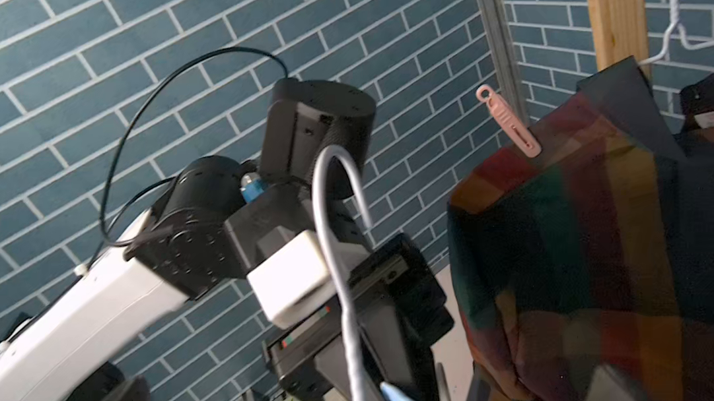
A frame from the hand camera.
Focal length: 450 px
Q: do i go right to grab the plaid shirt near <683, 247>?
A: yes
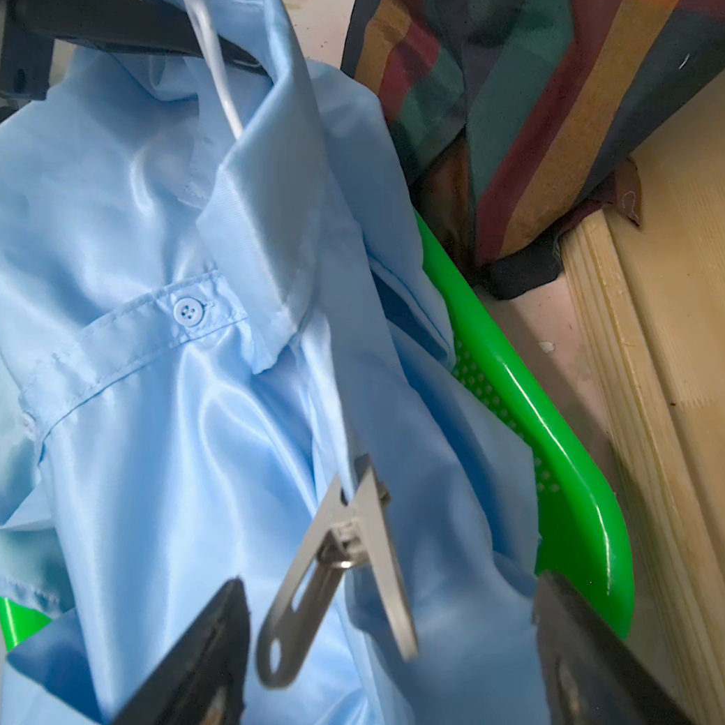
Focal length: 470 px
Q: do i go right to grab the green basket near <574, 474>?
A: yes
